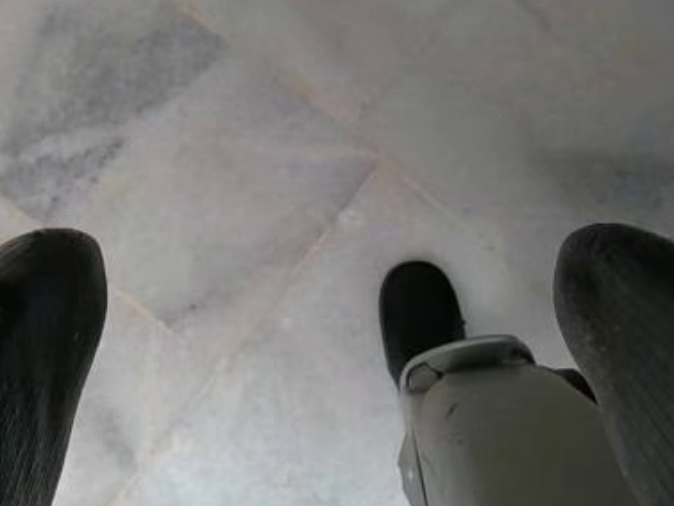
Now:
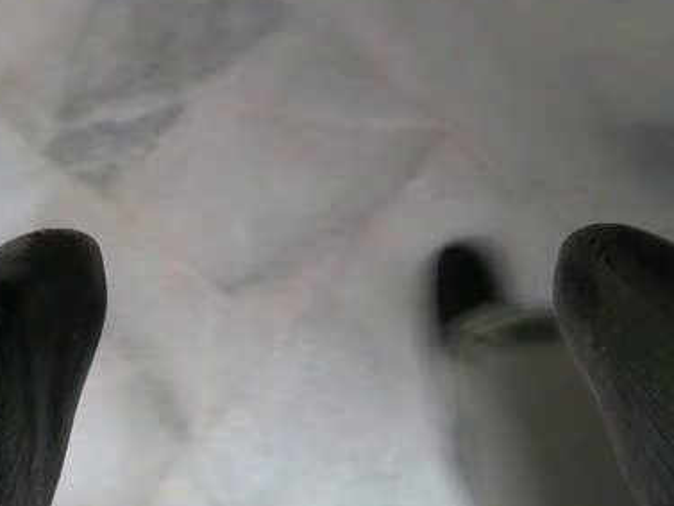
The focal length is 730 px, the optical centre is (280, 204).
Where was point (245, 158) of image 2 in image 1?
[184, 190]
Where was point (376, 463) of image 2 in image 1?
[315, 487]
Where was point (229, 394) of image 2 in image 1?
[172, 420]
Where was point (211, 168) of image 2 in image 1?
[152, 201]
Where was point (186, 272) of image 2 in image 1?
[129, 302]
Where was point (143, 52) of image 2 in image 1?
[85, 89]
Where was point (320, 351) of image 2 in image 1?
[260, 377]
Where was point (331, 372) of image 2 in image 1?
[270, 398]
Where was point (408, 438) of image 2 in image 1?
[346, 462]
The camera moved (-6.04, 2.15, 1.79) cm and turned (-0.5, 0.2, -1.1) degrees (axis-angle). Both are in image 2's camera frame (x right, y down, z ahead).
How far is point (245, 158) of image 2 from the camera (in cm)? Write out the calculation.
In image 1: (184, 190)
Lens distortion: small
Without the rotation = (184, 190) rotated by (0.5, -0.2, 1.1) degrees = (182, 182)
Shift in x = 182 − 245 = -63 px
Pixels from centre = 182 − 280 = -98 px
Depth = (focal length × move right − pixels from centre × move ahead) ÷ shift = (730 × (-6.04) − (-98) × 1.79) ÷ (-63) = (-4409.2 − (-175.42)) ÷ (-63) = -4233.78 ÷ (-63) = 67.2 cm
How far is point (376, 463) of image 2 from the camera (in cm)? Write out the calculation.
In image 1: (315, 487)
Lens distortion: small
Without the rotation = (315, 487) rotated by (0.5, -0.2, 1.1) degrees = (307, 480)
Shift in x = 307 − 376 = -69 px
Pixels from centre = 307 − 280 = 27 px
Depth = (focal length × move right − pixels from centre × move ahead) ÷ shift = (730 × (-6.04) − 27 × 1.79) ÷ (-69) = (-4409.2 − 48.33) ÷ (-69) = -4457.53 ÷ (-69) = 64.6 cm
